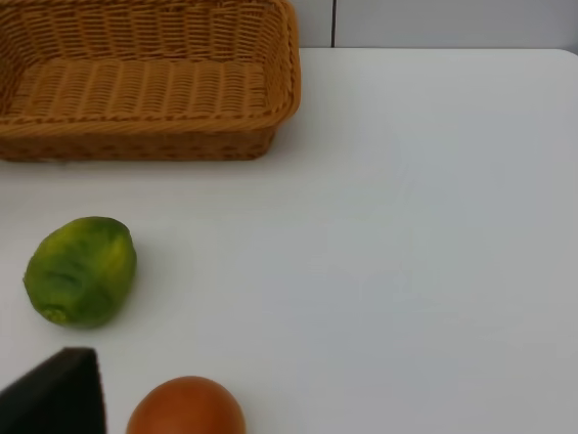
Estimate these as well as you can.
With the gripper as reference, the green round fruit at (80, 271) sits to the left.
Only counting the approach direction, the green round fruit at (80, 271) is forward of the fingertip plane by 25cm.
